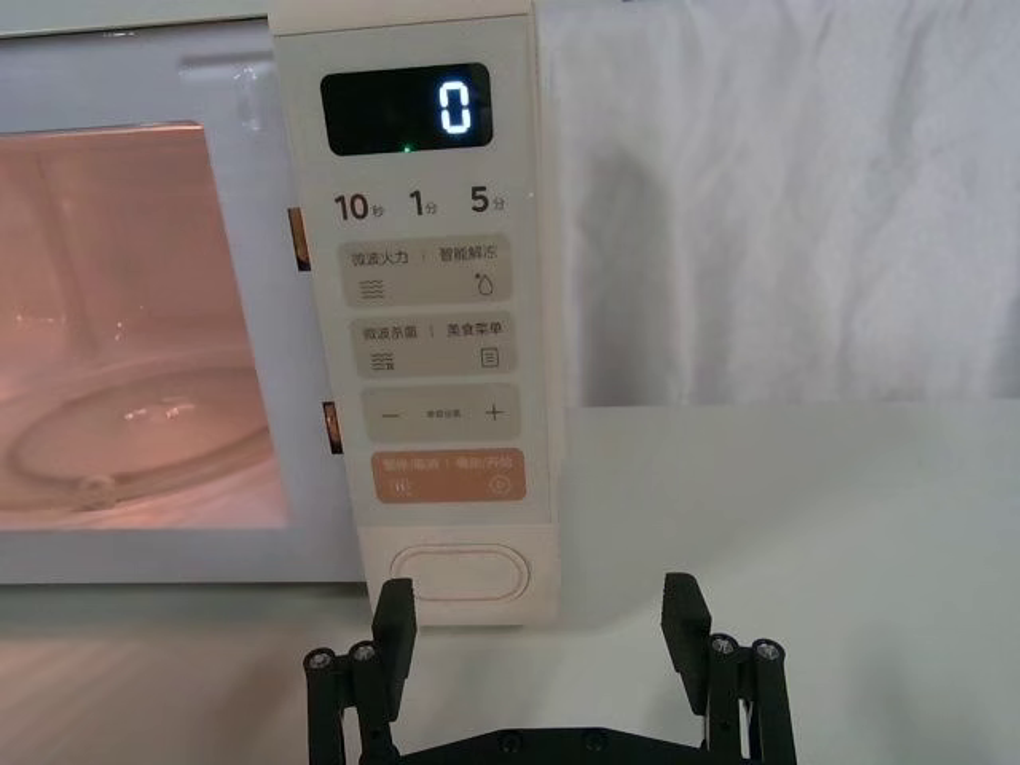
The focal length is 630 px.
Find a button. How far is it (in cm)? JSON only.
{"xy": [448, 572], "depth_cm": 26.1}
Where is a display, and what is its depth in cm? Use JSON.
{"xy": [423, 107], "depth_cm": 19.4}
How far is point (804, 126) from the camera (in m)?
0.491
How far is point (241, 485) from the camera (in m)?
0.328
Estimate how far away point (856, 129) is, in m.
0.489
